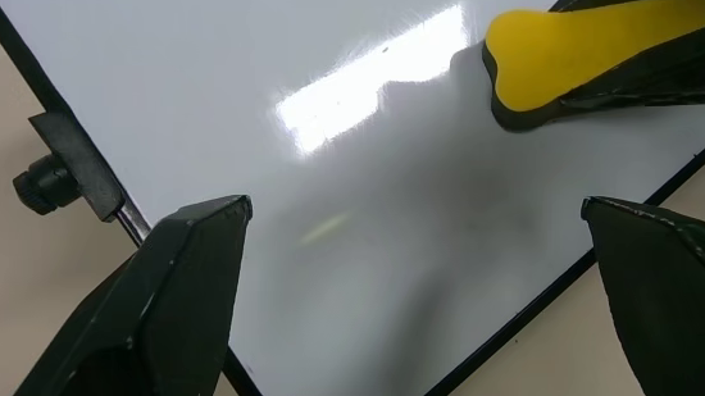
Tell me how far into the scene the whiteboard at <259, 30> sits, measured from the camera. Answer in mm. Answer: 142 millimeters
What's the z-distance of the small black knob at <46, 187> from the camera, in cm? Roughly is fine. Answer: 12 centimeters
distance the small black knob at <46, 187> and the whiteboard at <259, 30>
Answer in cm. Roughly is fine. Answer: 7 centimeters
